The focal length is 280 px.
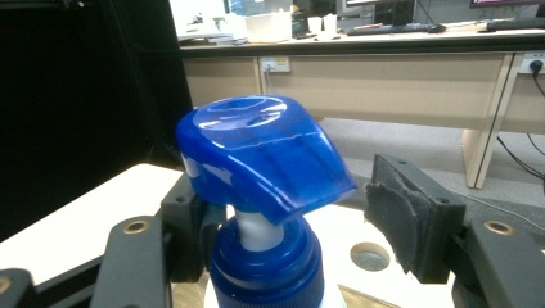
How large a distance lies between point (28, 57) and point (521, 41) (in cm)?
156.9

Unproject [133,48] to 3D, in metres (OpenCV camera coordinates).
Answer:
(-0.626, -0.478, 1.251)

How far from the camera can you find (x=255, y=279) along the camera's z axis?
0.070m

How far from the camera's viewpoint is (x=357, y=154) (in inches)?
67.93

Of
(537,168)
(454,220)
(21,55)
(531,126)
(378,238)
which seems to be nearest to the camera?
(454,220)

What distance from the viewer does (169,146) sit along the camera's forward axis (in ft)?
4.853

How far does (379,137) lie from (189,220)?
1.963 meters

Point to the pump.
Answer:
[260,150]

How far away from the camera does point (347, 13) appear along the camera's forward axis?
11.222 ft

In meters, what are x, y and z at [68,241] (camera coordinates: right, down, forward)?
(-0.326, 0.141, 0.444)

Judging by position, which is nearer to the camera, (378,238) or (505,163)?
(378,238)

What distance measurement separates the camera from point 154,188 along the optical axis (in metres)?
0.560

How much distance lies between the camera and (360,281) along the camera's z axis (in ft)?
1.073

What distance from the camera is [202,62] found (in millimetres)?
1696

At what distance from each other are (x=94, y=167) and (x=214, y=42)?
0.914 meters

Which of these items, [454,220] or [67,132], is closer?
[454,220]

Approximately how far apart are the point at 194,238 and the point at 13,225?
1400 millimetres

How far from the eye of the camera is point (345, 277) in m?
0.334
